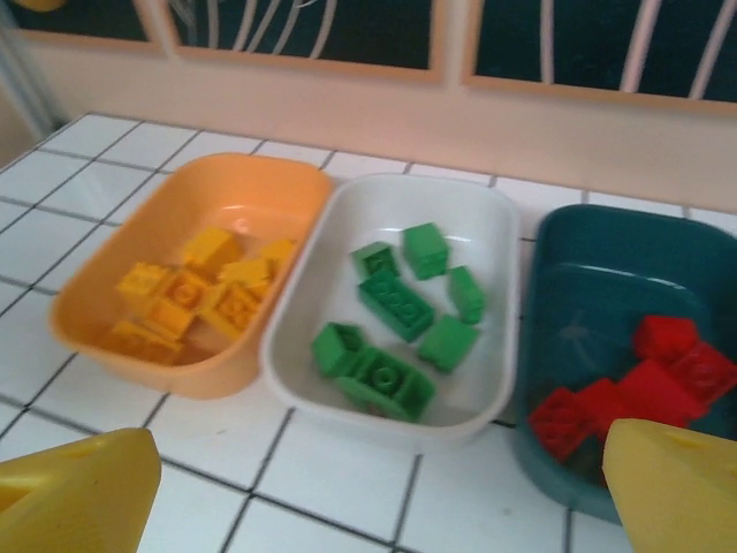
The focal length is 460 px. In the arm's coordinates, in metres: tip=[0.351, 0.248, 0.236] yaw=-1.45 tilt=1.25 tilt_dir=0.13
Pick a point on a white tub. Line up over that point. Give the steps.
White tub: pixel (379, 424)
Spot straight below the gripper: below the picture
Error right in the picture ≈ -0.005 m
Error up in the picture ≈ 0.085 m
Picture right, in the arm's axes = (cos(yaw), sin(yaw)) = (cos(-1.45), sin(-1.45)) = (0.121, -0.993)
Picture up, in the arm's axes = (-sin(yaw), cos(yaw)) = (0.993, 0.121)
Move = error right × picture right + error up × picture up = -0.005 × (0.121, -0.993) + 0.085 × (0.993, 0.121) = (0.084, 0.015) m
Target = tip + move = (0.351, 0.248) + (0.084, 0.015) = (0.435, 0.263) m
Distance to move = √(0.084² + 0.015²) = 0.085 m
Already lined up (within 0.02 m)? 0.085 ≥ 0.02, so no
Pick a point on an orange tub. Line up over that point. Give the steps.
Orange tub: pixel (174, 369)
Spot straight below the gripper: below the picture
Error right in the picture ≈ -0.137 m
Error up in the picture ≈ 0.126 m
Picture right, in the arm's axes = (cos(yaw), sin(yaw)) = (cos(-1.45), sin(-1.45)) = (0.121, -0.993)
Picture up, in the arm's axes = (-sin(yaw), cos(yaw)) = (0.993, 0.121)
Move = error right × picture right + error up × picture up = -0.137 × (0.121, -0.993) + 0.126 × (0.993, 0.121) = (0.109, 0.151) m
Target = tip + move = (0.351, 0.248) + (0.109, 0.151) = (0.460, 0.399) m
Distance to move = √(0.109² + 0.151²) = 0.186 m
Already lined up (within 0.02 m)? 0.186 ≥ 0.02, so no
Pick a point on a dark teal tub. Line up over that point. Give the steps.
Dark teal tub: pixel (553, 288)
Spot straight below the gripper: below the picture
Error right in the picture ≈ 0.151 m
Error up in the picture ≈ 0.237 m
Picture right, in the arm's axes = (cos(yaw), sin(yaw)) = (cos(-1.45), sin(-1.45)) = (0.121, -0.993)
Picture up, in the arm's axes = (-sin(yaw), cos(yaw)) = (0.993, 0.121)
Move = error right × picture right + error up × picture up = 0.151 × (0.121, -0.993) + 0.237 × (0.993, 0.121) = (0.254, -0.121) m
Target = tip + move = (0.351, 0.248) + (0.254, -0.121) = (0.605, 0.127) m
Distance to move = √(0.254² + (-0.121)²) = 0.281 m
Already lined up (within 0.02 m)? 0.281 ≥ 0.02, so no
